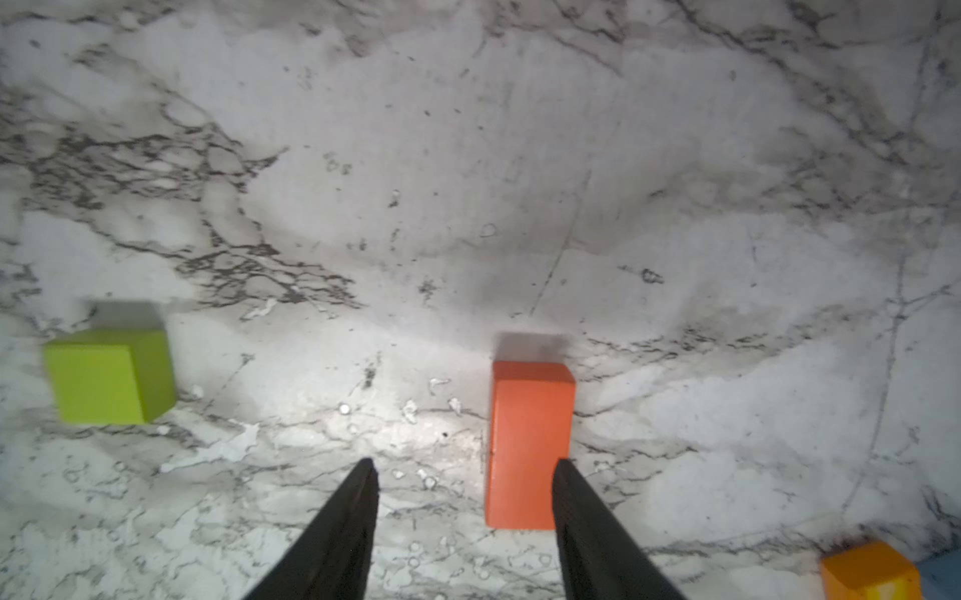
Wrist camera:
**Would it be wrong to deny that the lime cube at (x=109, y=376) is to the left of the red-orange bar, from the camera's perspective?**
Yes.

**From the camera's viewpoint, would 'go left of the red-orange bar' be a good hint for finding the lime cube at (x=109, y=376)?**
Yes.

